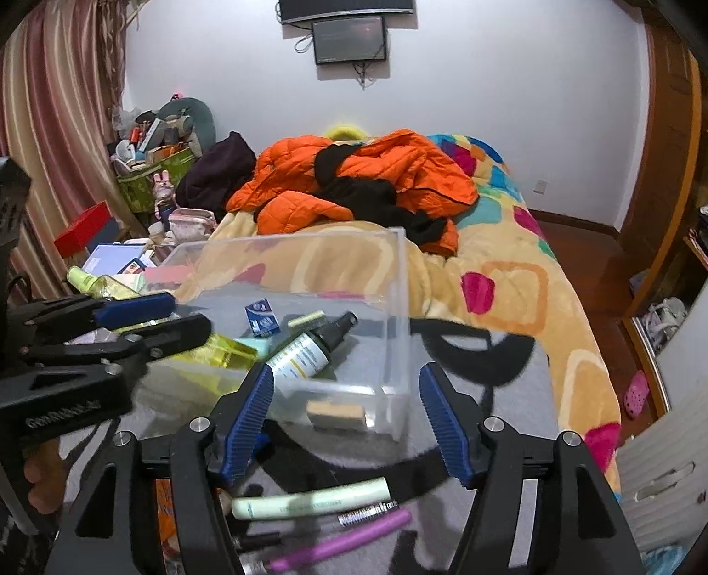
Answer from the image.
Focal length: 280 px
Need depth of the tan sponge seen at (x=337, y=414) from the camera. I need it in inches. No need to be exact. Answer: 7 in
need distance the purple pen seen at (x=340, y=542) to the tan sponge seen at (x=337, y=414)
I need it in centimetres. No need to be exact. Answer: 9 cm
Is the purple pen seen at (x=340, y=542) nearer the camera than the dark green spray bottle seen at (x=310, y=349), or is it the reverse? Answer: the purple pen
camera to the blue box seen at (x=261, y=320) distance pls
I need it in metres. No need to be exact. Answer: 0.27 m
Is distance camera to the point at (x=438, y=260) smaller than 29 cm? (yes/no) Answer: no
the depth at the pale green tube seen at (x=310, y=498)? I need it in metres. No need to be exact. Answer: 0.14 m
